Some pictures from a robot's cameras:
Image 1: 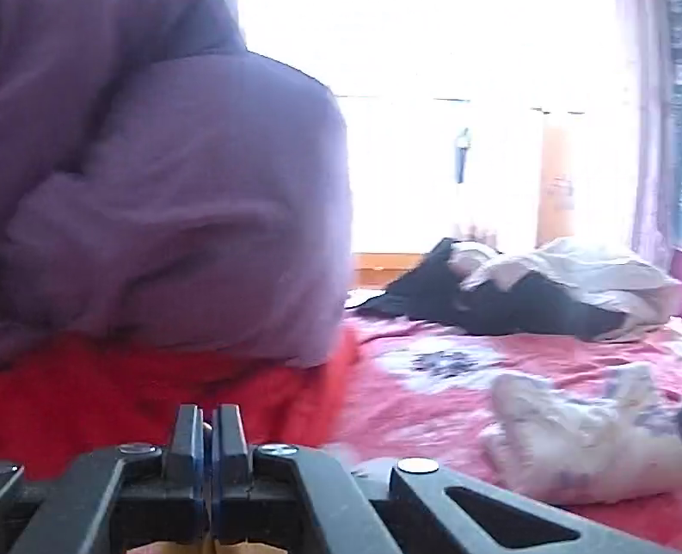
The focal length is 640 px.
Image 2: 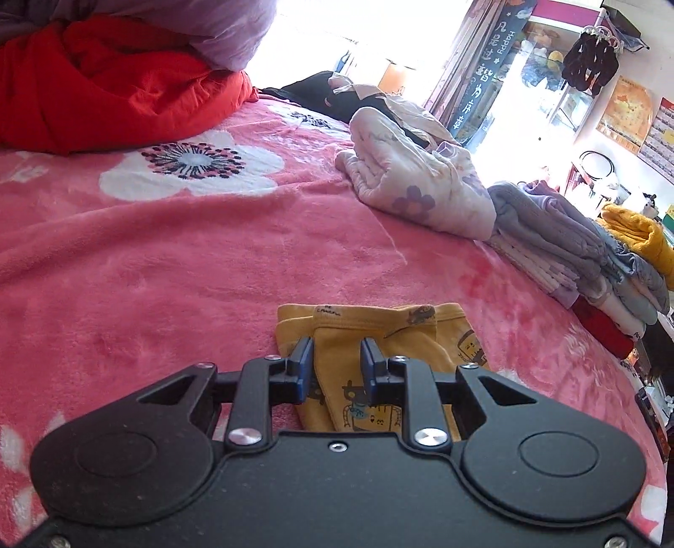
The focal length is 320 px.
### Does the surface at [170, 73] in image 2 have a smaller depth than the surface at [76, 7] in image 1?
Yes

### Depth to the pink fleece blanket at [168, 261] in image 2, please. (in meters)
0.168 m

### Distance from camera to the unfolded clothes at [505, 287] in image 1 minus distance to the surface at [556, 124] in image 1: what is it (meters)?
-2.236 m

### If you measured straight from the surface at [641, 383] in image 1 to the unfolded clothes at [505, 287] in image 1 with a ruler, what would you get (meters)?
0.467 m

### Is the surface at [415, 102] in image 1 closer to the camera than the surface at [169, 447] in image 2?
No

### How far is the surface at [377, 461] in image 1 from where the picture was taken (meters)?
0.669 m

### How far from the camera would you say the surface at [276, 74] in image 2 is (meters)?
2.569 m

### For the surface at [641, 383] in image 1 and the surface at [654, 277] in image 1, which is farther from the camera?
The surface at [654, 277] in image 1

